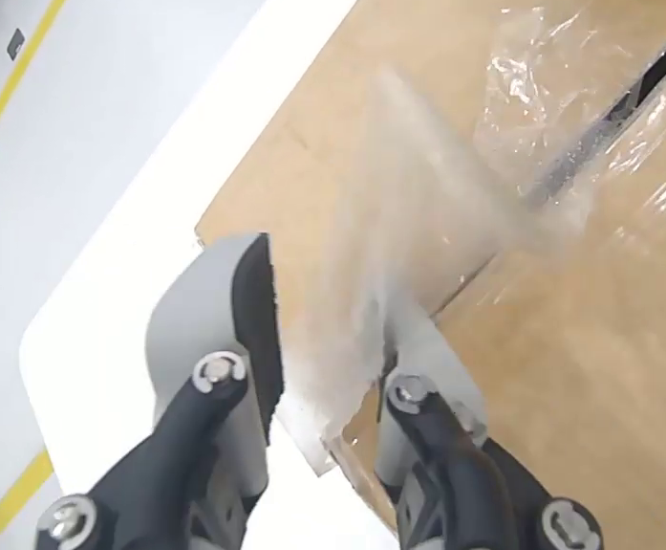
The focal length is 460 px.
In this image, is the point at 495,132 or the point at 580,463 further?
the point at 495,132

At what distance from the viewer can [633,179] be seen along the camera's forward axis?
14.0 cm

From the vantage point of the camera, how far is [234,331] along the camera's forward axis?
0.099 meters

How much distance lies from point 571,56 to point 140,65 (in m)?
1.642

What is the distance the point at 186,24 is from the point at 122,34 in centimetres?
32.0

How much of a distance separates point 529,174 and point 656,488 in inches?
4.07

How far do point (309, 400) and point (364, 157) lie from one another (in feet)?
0.330

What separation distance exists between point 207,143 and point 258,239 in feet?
1.267

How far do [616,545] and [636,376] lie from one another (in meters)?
0.052

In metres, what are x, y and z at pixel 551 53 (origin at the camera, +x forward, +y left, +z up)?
(0.158, -0.076, 0.077)

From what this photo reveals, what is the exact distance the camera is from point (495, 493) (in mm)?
71

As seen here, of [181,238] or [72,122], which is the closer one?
[181,238]

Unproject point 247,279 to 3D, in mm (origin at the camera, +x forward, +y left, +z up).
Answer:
(109, 21, -1)

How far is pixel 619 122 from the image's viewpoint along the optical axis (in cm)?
14.3

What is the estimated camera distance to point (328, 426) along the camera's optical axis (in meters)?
0.172

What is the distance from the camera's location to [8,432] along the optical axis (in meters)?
1.673

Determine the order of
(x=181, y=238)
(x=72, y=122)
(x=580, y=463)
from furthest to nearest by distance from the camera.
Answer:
1. (x=72, y=122)
2. (x=181, y=238)
3. (x=580, y=463)

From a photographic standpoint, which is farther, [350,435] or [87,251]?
[87,251]

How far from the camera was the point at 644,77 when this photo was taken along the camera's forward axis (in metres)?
0.145

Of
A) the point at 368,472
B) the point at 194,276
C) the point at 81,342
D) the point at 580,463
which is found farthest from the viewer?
the point at 81,342

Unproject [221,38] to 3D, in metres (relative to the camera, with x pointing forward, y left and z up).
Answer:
(1.328, 0.329, 0.697)

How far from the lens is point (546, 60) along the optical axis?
158 millimetres

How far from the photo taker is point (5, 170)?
72.79 inches
